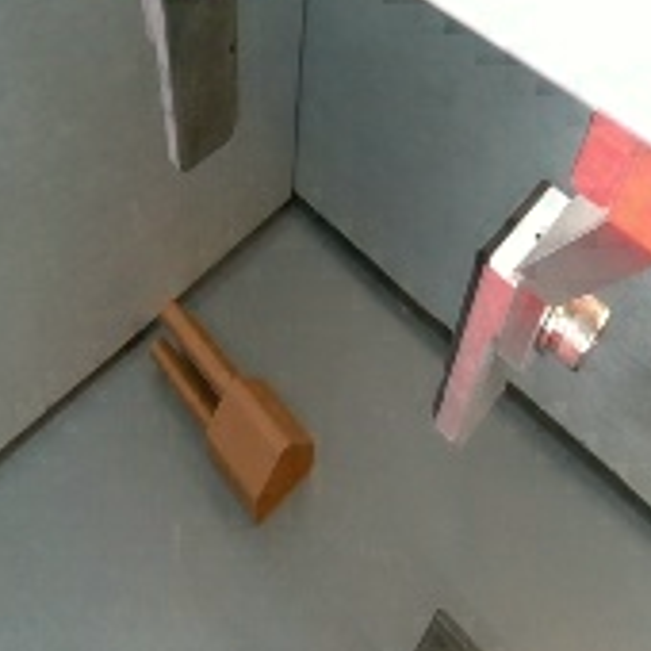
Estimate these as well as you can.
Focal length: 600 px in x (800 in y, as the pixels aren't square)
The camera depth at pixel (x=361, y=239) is 38.9 centimeters.
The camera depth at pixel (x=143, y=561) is 28.8 centimeters.
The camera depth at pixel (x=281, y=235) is 40.5 centimeters.
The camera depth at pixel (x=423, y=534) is 30.5 centimeters.
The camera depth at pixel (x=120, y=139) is 34.2 centimeters.
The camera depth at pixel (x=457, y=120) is 36.5 centimeters.
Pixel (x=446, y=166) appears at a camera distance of 36.7 centimeters.
